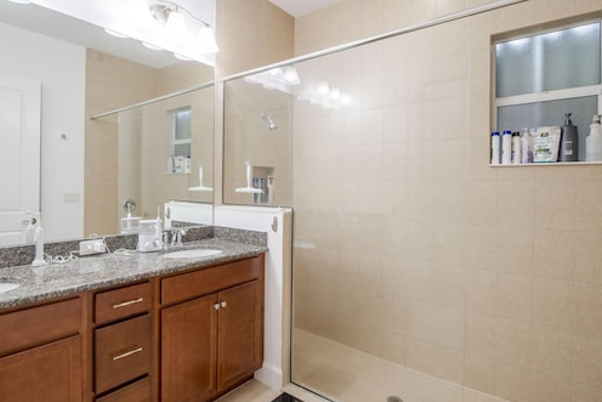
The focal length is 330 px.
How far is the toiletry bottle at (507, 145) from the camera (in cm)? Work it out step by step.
Edges: (507, 130), (506, 164)
True size: about 21.0 cm
Apparent size = sqrt((507 - 506)^2 + (164 - 130)^2) = 34 px
Depth = focal length * true size / apparent size = 330 * 21.0 / 34 = 203.8 cm
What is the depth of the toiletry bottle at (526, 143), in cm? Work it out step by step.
Edges: (526, 128), (526, 163)
True size: about 21.3 cm
Apparent size = 163 - 128 = 35 px
Depth = focal length * true size / apparent size = 330 * 21.3 / 35 = 200.8 cm
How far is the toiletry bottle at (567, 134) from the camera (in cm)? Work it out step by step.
Edges: (568, 112), (568, 162)
True size: about 28.0 cm
Apparent size = 162 - 112 = 50 px
Depth = focal length * true size / apparent size = 330 * 28.0 / 50 = 184.8 cm
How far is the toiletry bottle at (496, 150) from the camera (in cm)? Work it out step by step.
Edges: (496, 131), (495, 165)
True size: about 20.9 cm
Apparent size = sqrt((496 - 495)^2 + (165 - 131)^2) = 34 px
Depth = focal length * true size / apparent size = 330 * 20.9 / 34 = 202.9 cm
